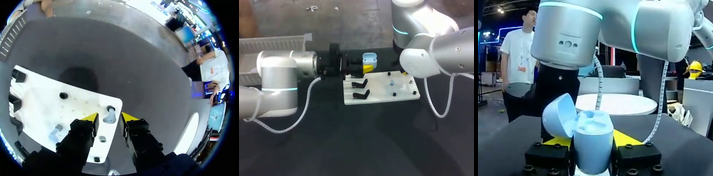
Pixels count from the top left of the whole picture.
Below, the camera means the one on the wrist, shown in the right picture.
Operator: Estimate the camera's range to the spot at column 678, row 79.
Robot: 2.27 m
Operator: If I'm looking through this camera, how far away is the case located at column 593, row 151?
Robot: 0.09 m
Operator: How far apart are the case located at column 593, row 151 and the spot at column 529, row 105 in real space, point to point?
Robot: 0.15 m
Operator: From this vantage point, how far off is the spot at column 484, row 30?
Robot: 4.74 m
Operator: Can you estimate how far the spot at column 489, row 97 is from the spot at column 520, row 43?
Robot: 3.62 m
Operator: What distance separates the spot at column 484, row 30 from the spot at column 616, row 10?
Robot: 6.98 m
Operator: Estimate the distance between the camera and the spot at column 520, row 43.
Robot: 1.04 m
